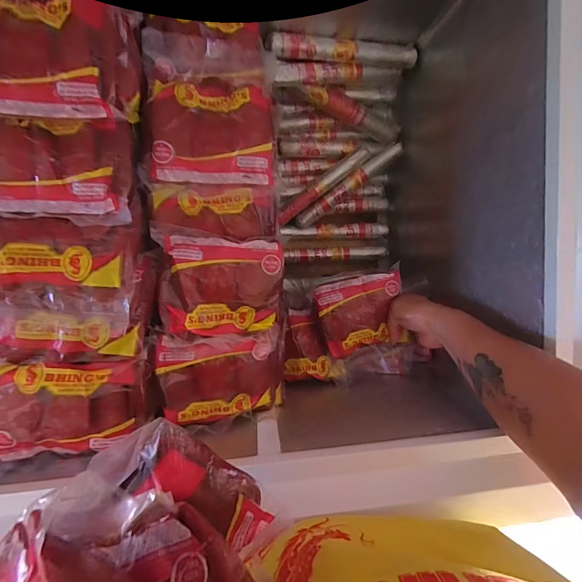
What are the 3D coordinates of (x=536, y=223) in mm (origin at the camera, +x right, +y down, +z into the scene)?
(248, -68, 352)

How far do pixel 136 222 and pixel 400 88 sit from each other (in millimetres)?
527

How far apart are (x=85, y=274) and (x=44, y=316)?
5.3cm

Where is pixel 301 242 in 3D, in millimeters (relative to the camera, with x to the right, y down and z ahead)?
(20, -95, 680)

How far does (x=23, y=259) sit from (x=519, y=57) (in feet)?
1.689

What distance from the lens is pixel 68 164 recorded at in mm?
304

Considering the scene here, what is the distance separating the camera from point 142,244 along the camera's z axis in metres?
0.342

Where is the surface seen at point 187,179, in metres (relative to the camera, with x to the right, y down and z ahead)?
(-0.106, -0.114, 0.357)

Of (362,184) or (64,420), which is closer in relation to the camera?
(64,420)

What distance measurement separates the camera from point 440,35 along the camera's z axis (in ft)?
1.634

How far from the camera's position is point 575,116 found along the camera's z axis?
303 mm

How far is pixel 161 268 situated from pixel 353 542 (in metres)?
0.290

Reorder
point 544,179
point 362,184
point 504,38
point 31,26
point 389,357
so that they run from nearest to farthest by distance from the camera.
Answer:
point 31,26, point 544,179, point 504,38, point 389,357, point 362,184

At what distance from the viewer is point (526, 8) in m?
0.344

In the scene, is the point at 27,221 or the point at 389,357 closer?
the point at 27,221

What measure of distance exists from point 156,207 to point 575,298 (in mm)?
417

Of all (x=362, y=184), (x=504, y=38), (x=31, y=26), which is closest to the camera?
(x=31, y=26)

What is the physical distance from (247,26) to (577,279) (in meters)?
0.428

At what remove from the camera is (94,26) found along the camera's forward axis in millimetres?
294

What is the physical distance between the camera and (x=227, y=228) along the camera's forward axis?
38.1 cm

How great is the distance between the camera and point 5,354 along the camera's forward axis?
0.316 m

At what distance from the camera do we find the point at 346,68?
21.40 inches
